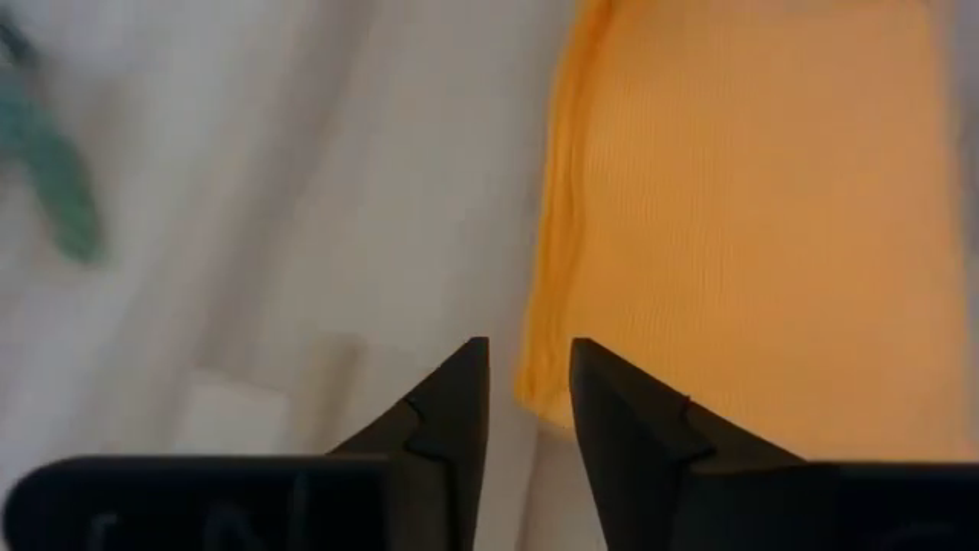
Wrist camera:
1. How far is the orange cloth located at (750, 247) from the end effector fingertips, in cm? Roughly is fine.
12 centimeters, roughly.
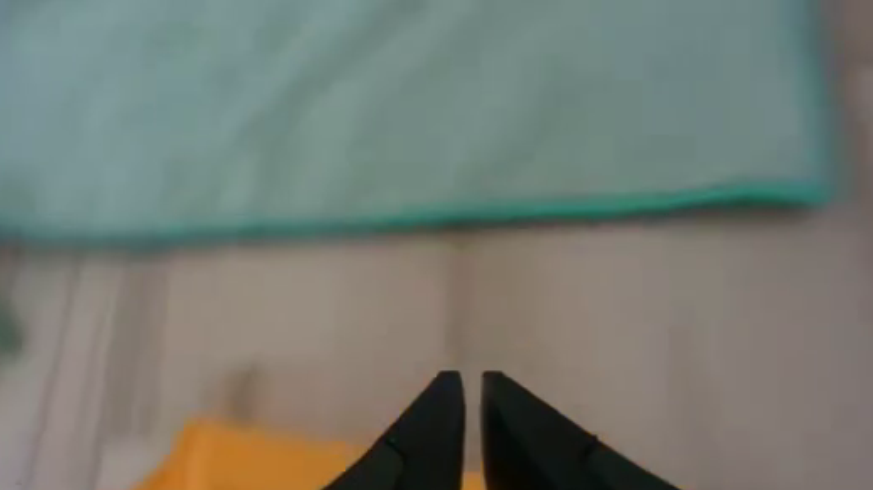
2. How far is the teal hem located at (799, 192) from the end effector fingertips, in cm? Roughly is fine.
13 centimeters, roughly.
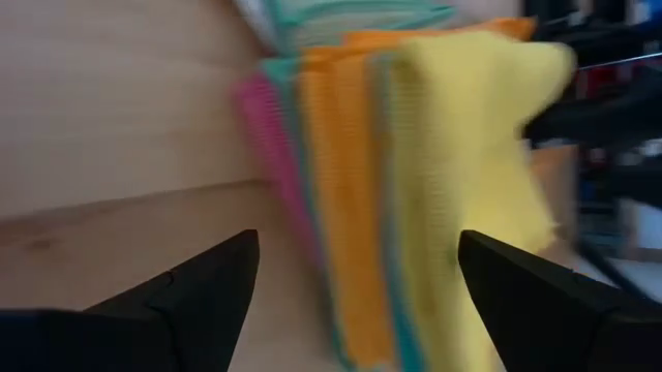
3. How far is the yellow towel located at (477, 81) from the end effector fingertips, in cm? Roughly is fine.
8 centimeters, roughly.
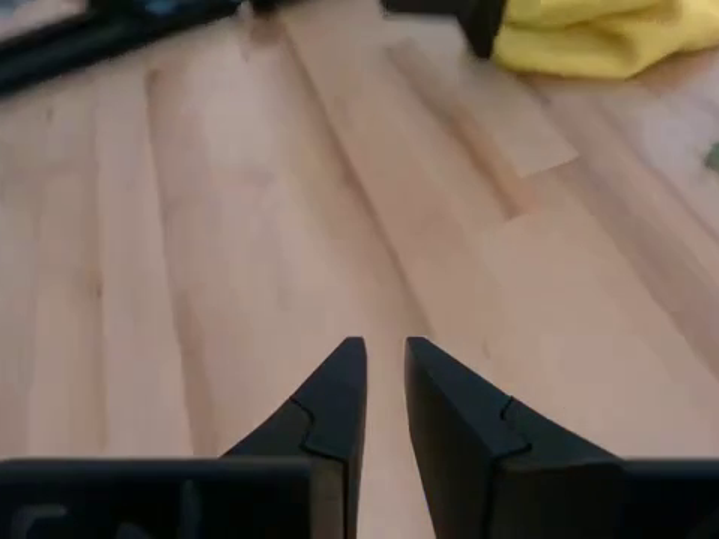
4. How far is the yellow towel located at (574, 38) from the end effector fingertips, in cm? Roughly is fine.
35 centimeters, roughly.
